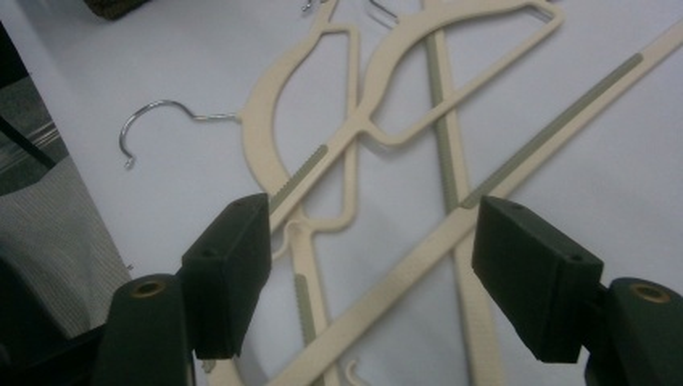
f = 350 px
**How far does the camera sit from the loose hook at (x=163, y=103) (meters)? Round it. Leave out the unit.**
0.24

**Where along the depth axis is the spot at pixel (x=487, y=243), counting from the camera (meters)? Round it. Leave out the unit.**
0.09

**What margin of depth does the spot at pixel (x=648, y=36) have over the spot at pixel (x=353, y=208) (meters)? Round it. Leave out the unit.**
0.03

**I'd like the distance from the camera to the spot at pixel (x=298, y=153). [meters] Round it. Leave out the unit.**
0.20

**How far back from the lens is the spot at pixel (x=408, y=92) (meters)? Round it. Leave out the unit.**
0.22

